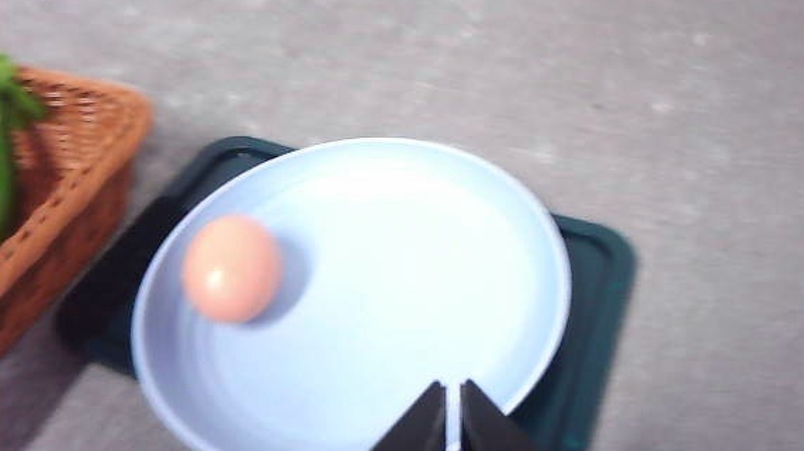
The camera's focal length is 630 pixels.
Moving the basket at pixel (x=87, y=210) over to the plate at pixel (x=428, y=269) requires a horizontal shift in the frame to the right.
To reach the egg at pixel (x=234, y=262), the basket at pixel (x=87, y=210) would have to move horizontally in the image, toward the right.
